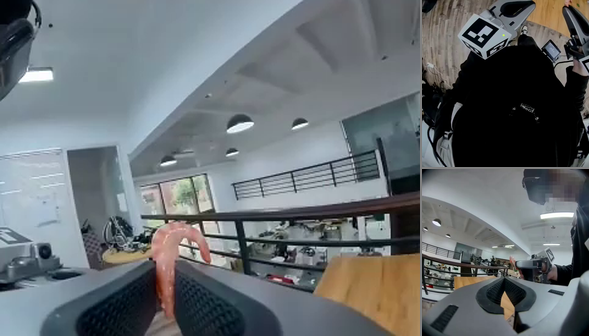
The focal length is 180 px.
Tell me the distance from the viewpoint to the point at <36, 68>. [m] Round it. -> 1.1 metres
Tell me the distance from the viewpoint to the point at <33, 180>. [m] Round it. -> 1.7 metres
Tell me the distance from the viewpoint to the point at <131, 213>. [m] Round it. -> 2.4 metres
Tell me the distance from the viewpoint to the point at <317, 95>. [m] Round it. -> 4.8 metres
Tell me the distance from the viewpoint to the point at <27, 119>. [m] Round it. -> 1.7 metres
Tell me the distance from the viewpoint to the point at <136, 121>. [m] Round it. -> 2.3 metres
